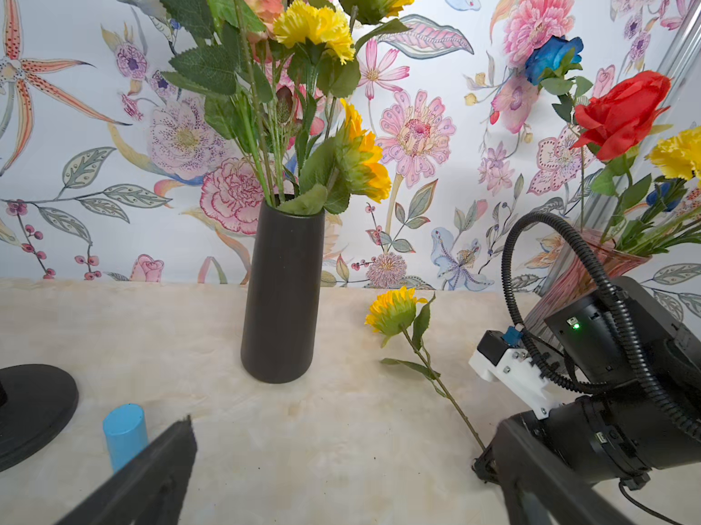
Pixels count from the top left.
**is the yellow pompom flower near (320, 25) down or up from the black vase near (290, 237) in the frame**
up

**Which horizontal direction does the black vase near (290, 237) take toward the small blue cylinder near (126, 419) in this image, right or left?**
left

**The location of the small blue cylinder near (126, 419): how do I move the yellow pompom flower near (320, 25) there, using the camera's left/right, up/down and forward/back? Report lengths in metres.**
left 0.168, down 0.316, forward 0.004

